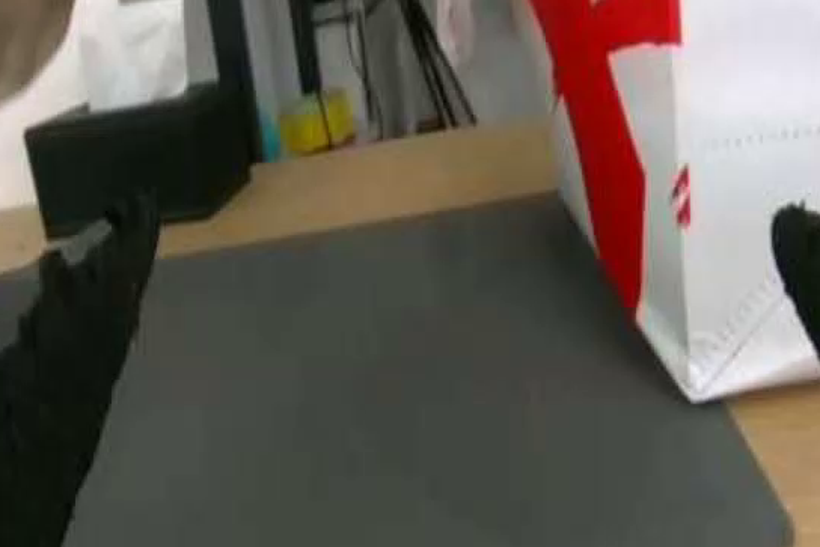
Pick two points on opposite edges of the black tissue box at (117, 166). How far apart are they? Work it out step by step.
True size: about 22.8 cm
Opposite edges: (34, 183), (246, 142)
Size in the image = sqrt((246 - 34)^2 + (183 - 142)^2) = 216 px
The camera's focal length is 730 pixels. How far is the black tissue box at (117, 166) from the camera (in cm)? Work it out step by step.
Depth = focal length * true size / size in the image = 730 * 22.8 / 216 = 77.1 cm
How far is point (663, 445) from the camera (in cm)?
35.0
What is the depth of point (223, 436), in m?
0.422
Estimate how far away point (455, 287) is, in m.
0.527
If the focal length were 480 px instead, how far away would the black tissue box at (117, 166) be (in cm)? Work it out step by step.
Depth = focal length * true size / size in the image = 480 * 22.8 / 216 = 50.7 cm
